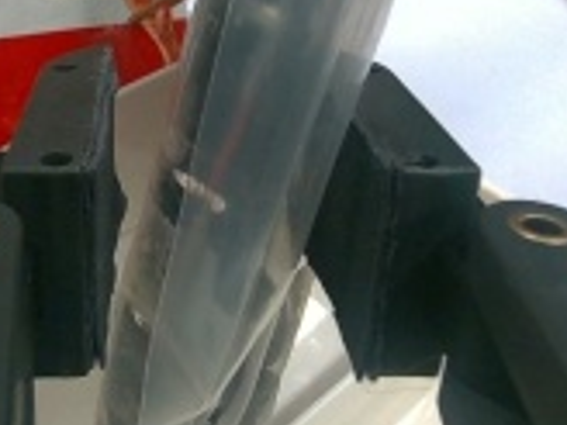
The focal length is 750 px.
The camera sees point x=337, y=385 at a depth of 0.219 metres.
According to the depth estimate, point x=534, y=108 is 0.329 metres from the camera.
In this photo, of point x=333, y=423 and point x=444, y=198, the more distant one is point x=333, y=423.
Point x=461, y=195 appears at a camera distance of 0.082 metres.
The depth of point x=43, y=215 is 0.077 metres.
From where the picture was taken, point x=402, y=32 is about 0.364 metres away.
